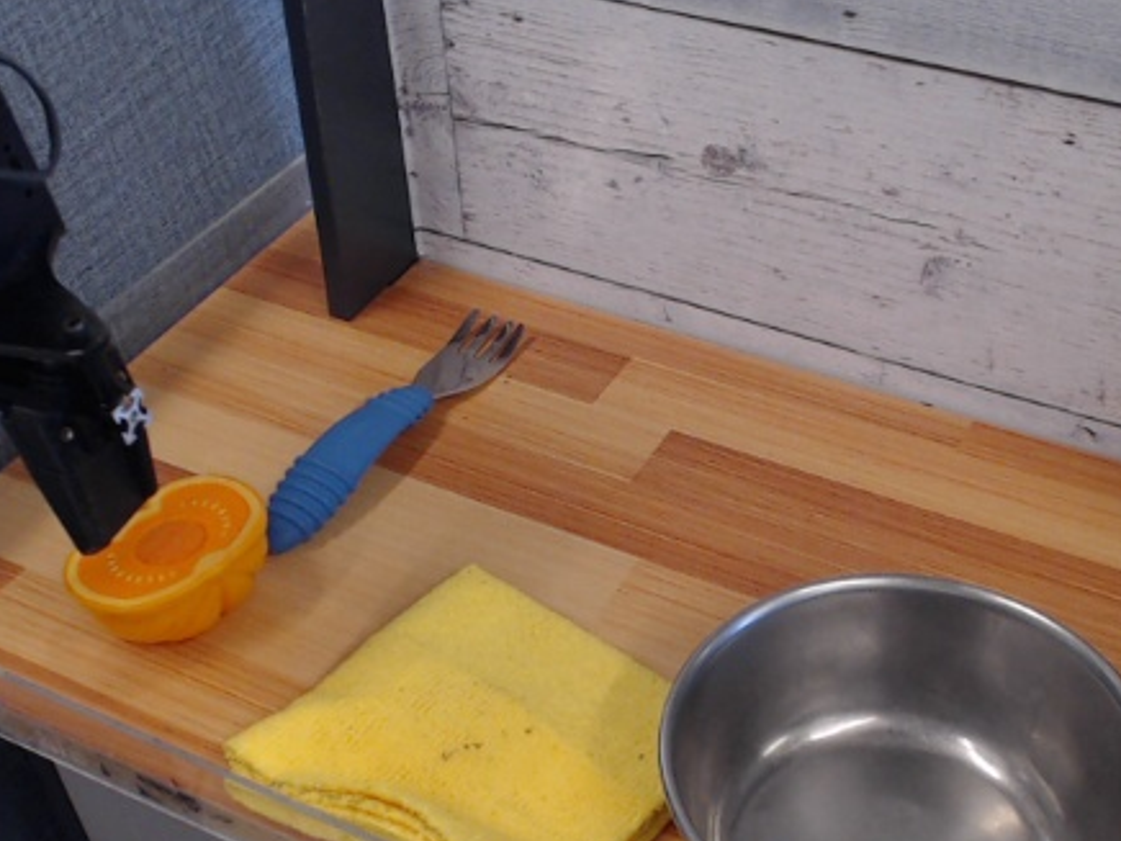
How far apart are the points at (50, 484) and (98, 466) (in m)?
0.015
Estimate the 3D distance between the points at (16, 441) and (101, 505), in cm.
3.0
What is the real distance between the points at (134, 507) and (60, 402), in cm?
4.8
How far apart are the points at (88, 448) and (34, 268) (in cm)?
4.2
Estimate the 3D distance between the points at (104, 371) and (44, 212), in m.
0.048
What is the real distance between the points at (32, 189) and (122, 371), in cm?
4.6
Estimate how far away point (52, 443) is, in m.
0.348
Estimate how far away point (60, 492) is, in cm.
36.3
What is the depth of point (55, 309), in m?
0.341
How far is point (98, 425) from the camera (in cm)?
35.1
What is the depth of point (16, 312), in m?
0.343
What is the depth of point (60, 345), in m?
0.332
